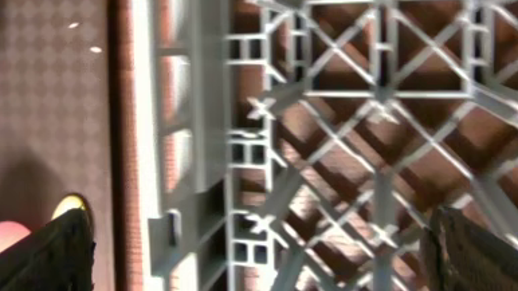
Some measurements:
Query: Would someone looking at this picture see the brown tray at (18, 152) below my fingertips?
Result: no
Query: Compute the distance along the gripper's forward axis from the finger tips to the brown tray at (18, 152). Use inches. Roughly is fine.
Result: 9 in
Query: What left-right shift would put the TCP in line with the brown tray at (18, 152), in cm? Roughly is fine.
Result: 19 cm left
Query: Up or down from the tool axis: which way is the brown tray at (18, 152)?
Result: down
